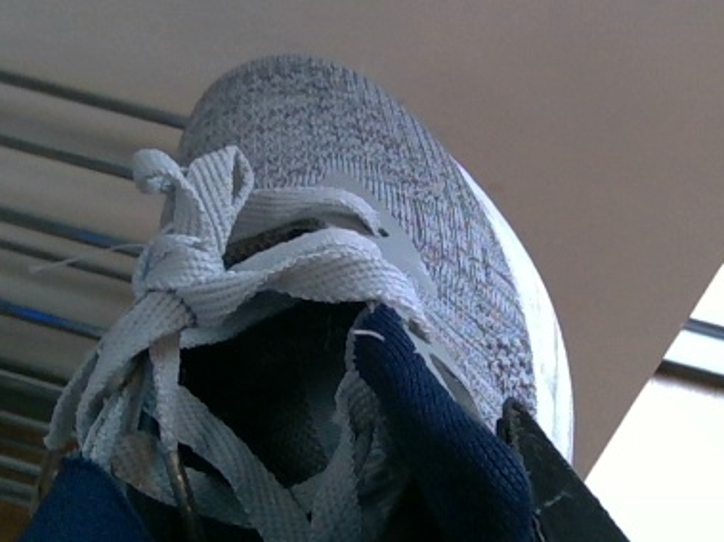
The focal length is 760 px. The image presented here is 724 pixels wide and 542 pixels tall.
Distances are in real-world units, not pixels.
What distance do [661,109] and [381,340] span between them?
40.7 cm

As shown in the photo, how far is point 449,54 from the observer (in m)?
0.442

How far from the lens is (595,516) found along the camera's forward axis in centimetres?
7.3

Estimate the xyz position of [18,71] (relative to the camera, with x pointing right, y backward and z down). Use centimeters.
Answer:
(-22.5, -51.4, -13.2)

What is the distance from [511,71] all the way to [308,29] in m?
0.123

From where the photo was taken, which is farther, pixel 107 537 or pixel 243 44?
pixel 243 44

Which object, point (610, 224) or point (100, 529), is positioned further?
point (610, 224)

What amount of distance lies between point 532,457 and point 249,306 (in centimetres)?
4.7

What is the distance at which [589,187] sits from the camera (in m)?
0.481

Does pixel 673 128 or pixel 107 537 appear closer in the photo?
pixel 107 537

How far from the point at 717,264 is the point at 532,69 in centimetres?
19.0

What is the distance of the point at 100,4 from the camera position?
47.5cm

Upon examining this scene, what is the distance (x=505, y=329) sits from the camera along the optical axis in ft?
0.427

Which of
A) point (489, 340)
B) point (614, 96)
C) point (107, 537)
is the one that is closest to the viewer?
point (107, 537)

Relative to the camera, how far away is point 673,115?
1.423 ft

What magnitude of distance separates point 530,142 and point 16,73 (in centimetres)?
33.9

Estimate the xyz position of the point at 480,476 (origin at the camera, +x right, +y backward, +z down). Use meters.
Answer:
(0.011, -0.069, 0.019)

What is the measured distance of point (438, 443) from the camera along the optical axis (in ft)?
0.237

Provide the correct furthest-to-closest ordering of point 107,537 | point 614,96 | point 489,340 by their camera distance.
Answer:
point 614,96 > point 489,340 > point 107,537

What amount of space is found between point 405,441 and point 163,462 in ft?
0.137

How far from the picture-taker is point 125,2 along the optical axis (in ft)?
1.545

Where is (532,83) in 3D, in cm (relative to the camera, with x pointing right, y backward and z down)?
(10.1, -44.1, -11.1)

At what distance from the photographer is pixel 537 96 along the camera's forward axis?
0.446 meters
